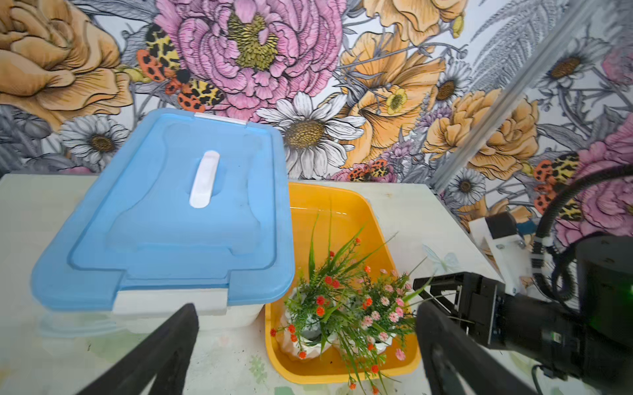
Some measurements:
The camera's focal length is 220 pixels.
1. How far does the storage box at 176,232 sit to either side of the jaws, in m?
Left by 0.151 meters
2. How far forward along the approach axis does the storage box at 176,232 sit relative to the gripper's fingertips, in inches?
5.6 inches
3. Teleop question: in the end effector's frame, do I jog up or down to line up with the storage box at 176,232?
Down
